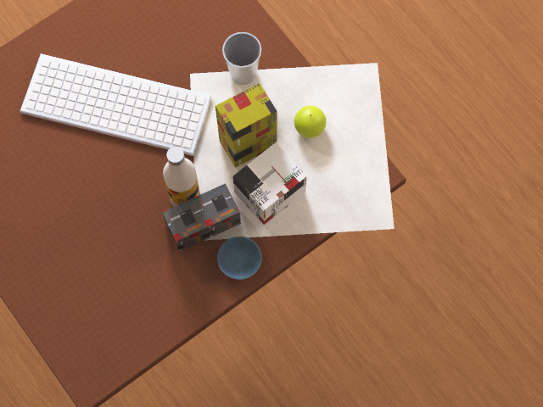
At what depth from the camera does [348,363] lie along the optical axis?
3.060 m

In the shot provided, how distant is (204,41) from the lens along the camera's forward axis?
231.3cm

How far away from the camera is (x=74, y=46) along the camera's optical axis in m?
2.311

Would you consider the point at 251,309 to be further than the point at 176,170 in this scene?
Yes

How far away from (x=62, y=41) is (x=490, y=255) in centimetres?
141.5

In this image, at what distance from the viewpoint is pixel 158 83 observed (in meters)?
2.269

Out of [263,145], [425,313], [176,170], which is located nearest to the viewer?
[176,170]

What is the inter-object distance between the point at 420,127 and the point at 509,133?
0.840ft

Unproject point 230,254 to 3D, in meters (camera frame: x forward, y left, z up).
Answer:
(2.168, 0.079, -0.098)

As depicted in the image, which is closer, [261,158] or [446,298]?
[261,158]

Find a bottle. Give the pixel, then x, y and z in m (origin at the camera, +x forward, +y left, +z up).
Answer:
(180,177), at (2.046, 0.164, 0.047)

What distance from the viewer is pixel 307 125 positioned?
2.197 metres

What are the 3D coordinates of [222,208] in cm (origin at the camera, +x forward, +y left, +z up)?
(212.5, 9.1, -0.9)

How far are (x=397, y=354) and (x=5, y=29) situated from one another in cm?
149.2

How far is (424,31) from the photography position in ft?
11.054

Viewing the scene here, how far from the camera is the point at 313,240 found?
85.88 inches

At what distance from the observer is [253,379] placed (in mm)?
3047

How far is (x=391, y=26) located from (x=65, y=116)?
1.409 metres
